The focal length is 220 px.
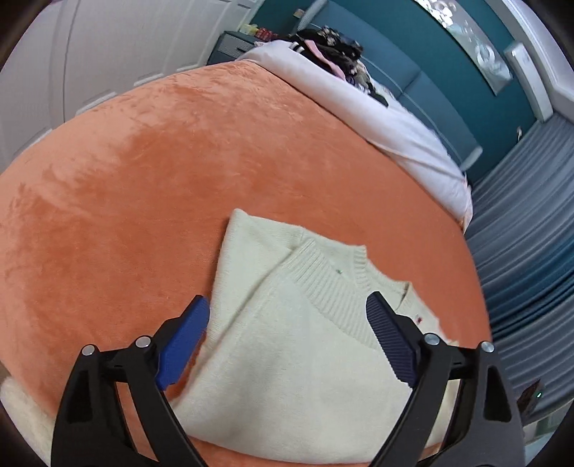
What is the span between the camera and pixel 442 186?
1053 mm

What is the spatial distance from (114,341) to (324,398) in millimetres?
217

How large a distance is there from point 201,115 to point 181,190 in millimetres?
192

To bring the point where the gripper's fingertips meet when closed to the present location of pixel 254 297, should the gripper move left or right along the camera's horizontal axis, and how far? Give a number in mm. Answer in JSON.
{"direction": "left", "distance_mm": 31}

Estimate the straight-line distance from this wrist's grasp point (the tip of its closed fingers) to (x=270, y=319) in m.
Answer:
0.10

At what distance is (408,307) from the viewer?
0.37 m

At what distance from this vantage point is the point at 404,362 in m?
0.07

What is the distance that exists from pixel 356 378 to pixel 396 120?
3.393 ft

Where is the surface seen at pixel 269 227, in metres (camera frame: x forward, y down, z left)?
(0.283, -0.008, 0.021)

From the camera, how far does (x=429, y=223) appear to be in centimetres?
75.3

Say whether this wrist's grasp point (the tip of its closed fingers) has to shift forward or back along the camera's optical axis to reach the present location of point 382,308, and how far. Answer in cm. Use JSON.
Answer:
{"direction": "back", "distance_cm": 3.7}

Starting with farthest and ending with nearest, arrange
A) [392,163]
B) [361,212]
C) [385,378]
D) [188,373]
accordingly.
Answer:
1. [392,163]
2. [361,212]
3. [385,378]
4. [188,373]

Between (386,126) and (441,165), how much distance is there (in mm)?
532

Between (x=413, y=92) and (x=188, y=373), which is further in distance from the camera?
(x=413, y=92)

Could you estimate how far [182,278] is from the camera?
198 mm

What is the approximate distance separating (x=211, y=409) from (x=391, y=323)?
0.16 meters

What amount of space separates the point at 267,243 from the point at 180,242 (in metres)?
0.10

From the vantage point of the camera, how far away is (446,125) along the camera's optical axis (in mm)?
1347

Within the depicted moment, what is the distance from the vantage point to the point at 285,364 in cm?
19.1

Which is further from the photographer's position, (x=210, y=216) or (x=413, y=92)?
(x=413, y=92)

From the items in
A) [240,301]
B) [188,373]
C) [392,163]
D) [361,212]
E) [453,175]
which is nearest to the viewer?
[188,373]

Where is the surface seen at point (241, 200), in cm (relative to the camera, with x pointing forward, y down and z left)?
(29.1, -4.4, 5.9)

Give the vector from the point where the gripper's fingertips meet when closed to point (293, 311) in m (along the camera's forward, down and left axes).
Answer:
(0.100, 0.050, -0.009)

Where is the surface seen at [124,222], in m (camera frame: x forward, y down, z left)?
(0.187, -0.012, 0.170)

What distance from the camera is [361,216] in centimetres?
44.7

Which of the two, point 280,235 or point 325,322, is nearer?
point 325,322

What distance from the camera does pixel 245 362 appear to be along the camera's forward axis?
172 millimetres
